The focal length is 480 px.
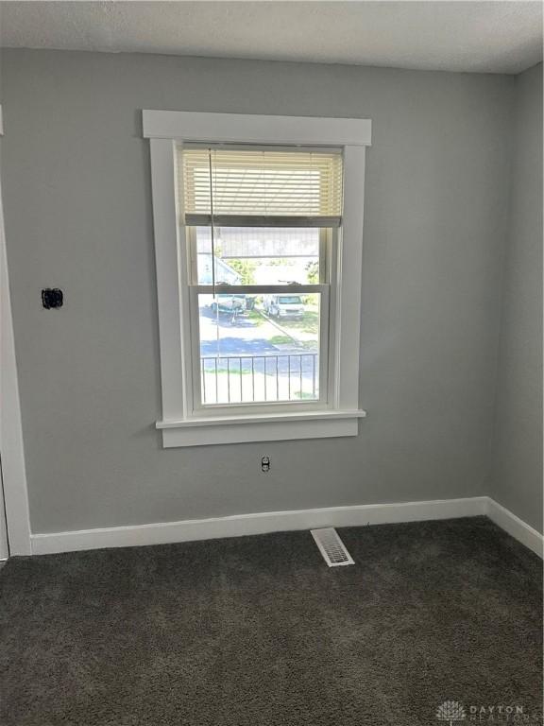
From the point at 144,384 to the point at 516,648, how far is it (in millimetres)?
1997

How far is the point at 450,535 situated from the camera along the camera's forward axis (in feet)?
8.89

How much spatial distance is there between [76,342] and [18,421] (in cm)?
49

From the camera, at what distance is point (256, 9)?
184cm

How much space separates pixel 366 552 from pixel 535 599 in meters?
0.78

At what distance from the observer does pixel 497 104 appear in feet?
8.39

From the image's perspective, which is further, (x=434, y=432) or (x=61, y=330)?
(x=434, y=432)

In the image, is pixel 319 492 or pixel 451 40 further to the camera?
pixel 319 492

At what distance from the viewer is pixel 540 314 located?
8.05ft

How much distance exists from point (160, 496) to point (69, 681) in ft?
3.20

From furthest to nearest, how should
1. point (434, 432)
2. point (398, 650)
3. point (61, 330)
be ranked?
point (434, 432) > point (61, 330) > point (398, 650)

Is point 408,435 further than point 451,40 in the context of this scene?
Yes

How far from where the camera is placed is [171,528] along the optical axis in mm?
2643

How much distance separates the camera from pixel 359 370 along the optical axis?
2.68 meters

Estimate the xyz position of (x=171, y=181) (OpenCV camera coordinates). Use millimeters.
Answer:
(-484, -871, 2336)

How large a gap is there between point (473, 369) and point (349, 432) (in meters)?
0.81

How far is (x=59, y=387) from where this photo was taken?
2439 mm

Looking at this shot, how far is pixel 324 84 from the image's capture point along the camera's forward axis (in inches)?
94.7

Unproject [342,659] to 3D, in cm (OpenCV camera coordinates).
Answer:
(27, 112, 184)

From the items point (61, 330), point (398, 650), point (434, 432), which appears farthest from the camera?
point (434, 432)

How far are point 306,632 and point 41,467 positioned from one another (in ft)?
5.03

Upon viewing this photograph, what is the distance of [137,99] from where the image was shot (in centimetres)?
228

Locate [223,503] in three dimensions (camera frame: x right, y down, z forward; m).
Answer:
(-0.27, 0.78, 2.69)
